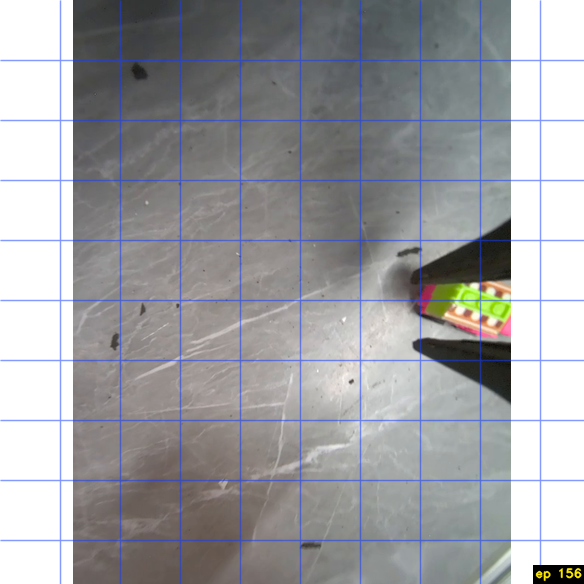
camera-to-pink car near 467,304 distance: 11.9 centimeters
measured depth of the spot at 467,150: 14.3 centimeters
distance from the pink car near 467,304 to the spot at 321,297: 6.8 centimeters
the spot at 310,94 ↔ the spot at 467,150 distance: 8.4 centimeters
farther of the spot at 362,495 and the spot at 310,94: the spot at 362,495
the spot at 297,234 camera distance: 14.2 centimeters
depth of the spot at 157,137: 13.3 centimeters
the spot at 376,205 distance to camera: 14.3 centimeters
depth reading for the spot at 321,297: 14.7 centimeters
